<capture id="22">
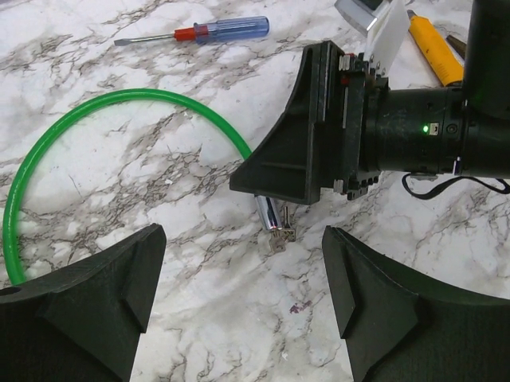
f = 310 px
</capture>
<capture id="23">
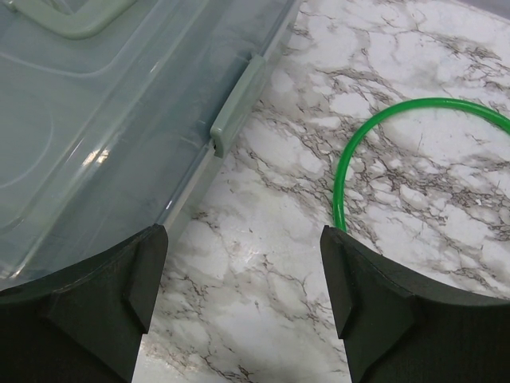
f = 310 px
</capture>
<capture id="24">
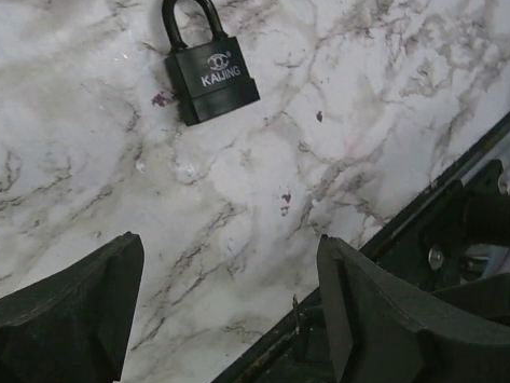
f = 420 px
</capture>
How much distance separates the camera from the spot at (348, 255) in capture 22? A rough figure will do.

0.11m

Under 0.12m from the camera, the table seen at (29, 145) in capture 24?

No

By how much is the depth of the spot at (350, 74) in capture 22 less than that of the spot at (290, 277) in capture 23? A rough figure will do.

0.16m

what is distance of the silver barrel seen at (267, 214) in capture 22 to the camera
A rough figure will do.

0.34m

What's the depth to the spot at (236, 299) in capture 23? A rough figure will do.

0.35m

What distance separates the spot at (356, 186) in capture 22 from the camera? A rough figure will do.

0.21m

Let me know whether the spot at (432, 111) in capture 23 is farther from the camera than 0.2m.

Yes

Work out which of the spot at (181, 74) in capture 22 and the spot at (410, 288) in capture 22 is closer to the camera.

The spot at (410, 288) in capture 22

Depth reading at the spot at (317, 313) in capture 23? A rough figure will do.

0.35m

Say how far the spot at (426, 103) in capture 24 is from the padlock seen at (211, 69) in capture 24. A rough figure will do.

0.30m

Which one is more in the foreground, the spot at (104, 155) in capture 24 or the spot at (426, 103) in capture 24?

The spot at (104, 155) in capture 24

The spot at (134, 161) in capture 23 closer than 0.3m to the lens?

Yes

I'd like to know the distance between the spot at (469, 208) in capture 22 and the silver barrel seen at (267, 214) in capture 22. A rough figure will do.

0.25m

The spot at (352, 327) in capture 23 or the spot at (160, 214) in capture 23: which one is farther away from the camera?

The spot at (160, 214) in capture 23

